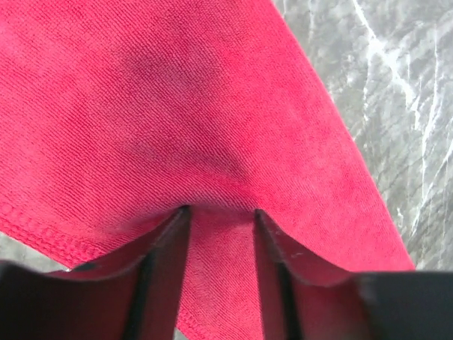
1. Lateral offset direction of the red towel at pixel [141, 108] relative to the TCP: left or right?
Left
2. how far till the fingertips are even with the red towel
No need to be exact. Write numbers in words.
Two centimetres
